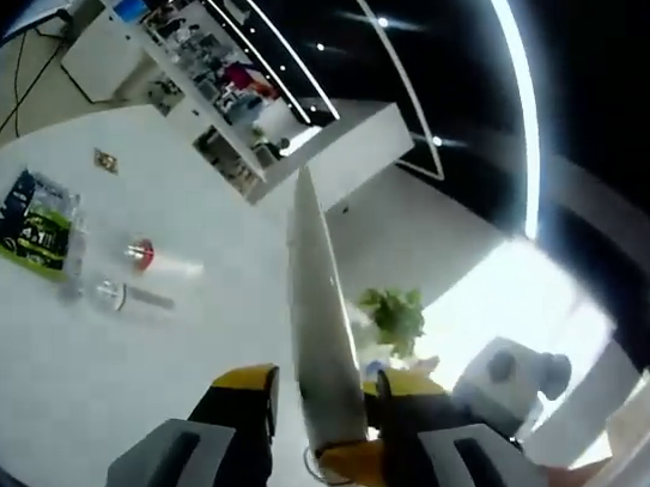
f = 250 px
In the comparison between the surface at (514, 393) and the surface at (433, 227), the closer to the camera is the surface at (514, 393).
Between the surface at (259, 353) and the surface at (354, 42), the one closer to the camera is the surface at (259, 353).
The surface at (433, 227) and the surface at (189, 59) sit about 4.89m from each other.
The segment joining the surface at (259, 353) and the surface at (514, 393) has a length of 0.42m.
